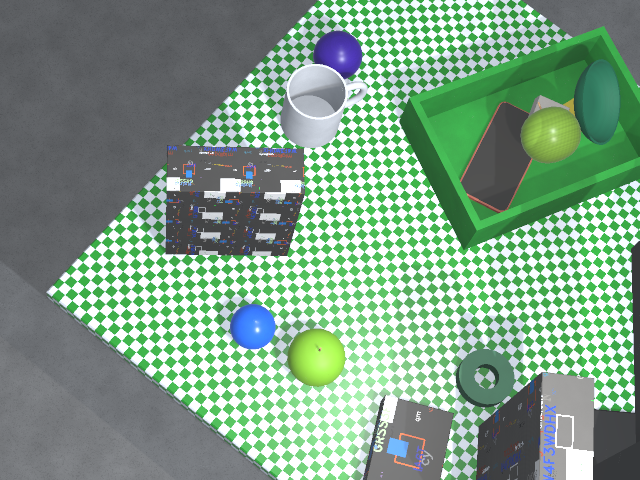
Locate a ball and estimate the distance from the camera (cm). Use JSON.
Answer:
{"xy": [252, 326], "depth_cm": 155.9}

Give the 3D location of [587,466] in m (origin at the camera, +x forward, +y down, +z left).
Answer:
(1.311, 0.233, -0.275)

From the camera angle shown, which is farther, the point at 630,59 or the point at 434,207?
the point at 630,59

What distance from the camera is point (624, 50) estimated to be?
2.584 meters

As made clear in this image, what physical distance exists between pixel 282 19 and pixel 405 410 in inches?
45.75

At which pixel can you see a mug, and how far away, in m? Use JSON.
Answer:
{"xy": [316, 100], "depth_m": 1.731}

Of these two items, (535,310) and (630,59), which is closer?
(535,310)

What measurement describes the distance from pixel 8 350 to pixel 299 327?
2.627 feet

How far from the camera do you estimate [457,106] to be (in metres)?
1.752

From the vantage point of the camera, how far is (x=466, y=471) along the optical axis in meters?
1.586

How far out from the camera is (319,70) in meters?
1.663

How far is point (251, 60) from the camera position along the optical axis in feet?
8.124

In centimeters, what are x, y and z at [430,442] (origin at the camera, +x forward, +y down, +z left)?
(155.4, 24.7, -13.5)

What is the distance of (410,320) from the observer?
5.395ft

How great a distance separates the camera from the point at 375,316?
164.1 cm

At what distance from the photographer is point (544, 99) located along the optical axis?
170.2cm

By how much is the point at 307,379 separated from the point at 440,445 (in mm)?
181

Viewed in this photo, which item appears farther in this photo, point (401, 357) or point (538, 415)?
point (401, 357)

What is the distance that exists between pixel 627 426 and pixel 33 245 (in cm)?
115.5
